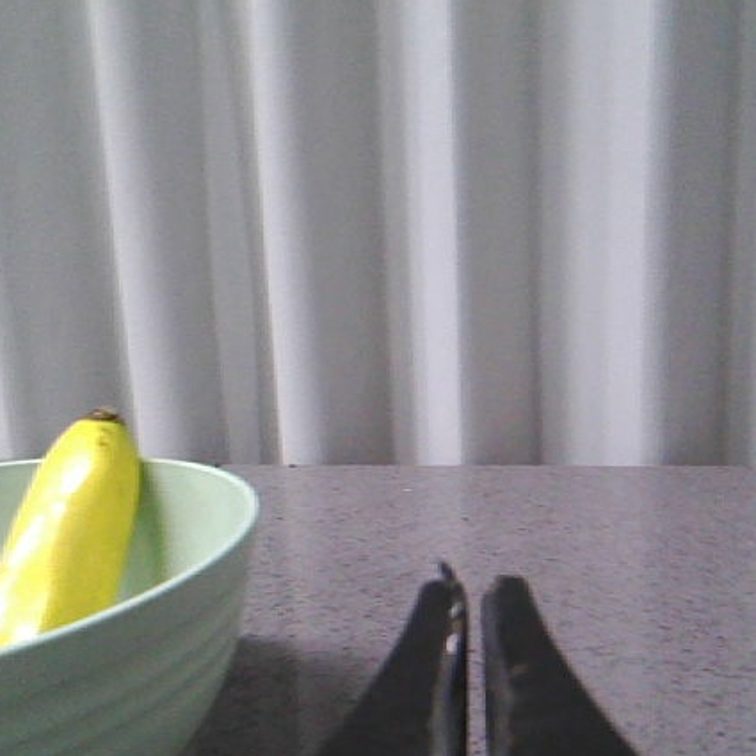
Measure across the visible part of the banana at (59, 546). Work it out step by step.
Real size ≈ 4.5 cm
Edges: (11, 524), (121, 574)
Apparent size = √((121 − 11)² + (574 − 524)²) = 121 px
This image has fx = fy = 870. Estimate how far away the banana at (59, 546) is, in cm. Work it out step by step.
Depth = focal length × real size / apparent size = 870 × 4.5 / 121 = 32.4 cm
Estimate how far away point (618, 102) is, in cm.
62.8
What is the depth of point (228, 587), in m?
0.267
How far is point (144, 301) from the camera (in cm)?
71.4
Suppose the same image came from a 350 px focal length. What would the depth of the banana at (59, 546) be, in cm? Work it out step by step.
Depth = focal length × real size / apparent size = 350 × 4.5 / 121 = 13.0 cm
